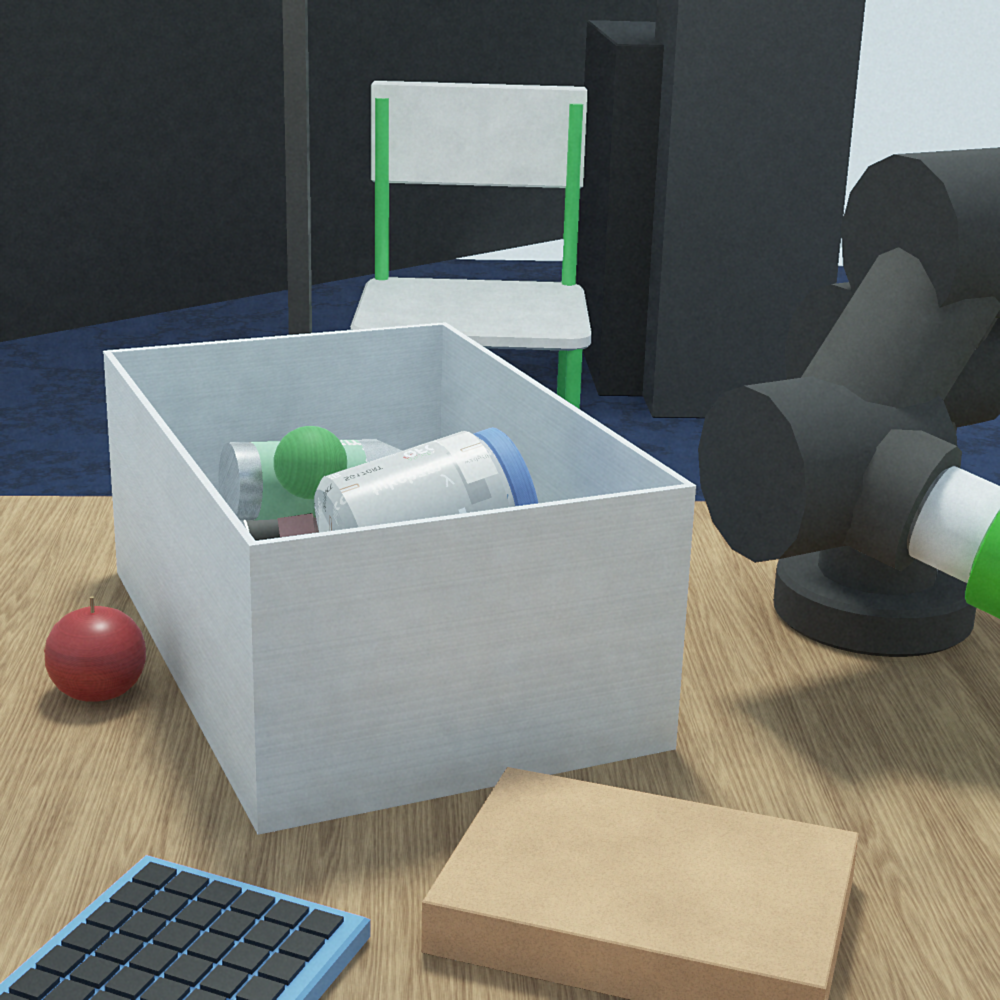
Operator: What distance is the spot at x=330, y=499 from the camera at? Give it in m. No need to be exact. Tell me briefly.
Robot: The distance between the lens and the spot at x=330, y=499 is 0.94m.
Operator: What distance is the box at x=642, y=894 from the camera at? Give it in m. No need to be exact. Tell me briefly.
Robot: The distance between the lens and the box at x=642, y=894 is 0.79m.
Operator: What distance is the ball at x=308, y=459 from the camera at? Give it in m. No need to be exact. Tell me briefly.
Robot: The distance between the lens and the ball at x=308, y=459 is 1.00m.
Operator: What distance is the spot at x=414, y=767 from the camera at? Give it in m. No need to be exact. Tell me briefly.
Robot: The distance between the lens and the spot at x=414, y=767 is 0.91m.
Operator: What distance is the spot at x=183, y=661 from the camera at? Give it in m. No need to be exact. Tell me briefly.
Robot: The distance between the lens and the spot at x=183, y=661 is 1.01m.
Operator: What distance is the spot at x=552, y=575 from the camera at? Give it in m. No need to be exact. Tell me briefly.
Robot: The distance between the lens and the spot at x=552, y=575 is 0.90m.
